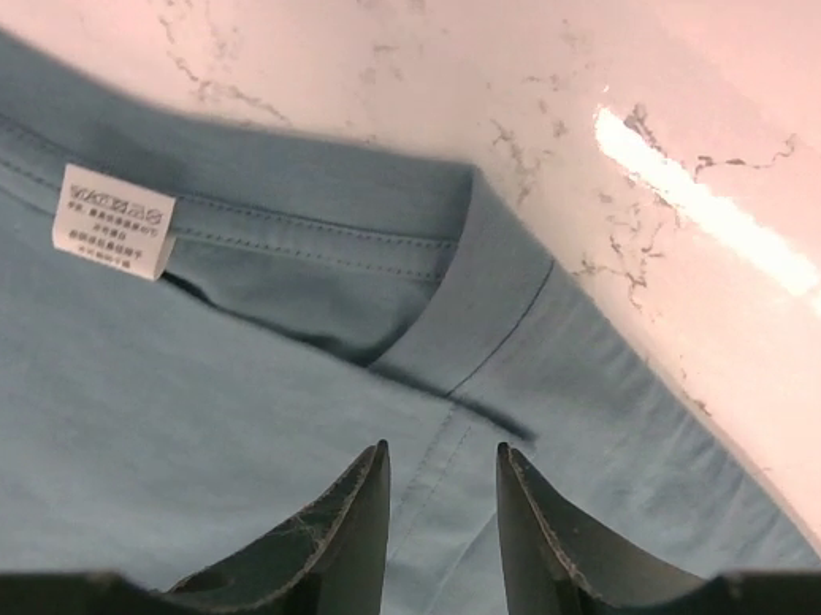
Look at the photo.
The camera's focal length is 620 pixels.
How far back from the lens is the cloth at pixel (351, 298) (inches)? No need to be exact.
It's roughly 6 in from the lens.
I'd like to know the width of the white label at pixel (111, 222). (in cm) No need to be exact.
Around 3 cm across.
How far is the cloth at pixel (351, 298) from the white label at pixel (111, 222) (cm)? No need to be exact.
It's about 6 cm.
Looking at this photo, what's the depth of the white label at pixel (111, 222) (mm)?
Roughly 154 mm.
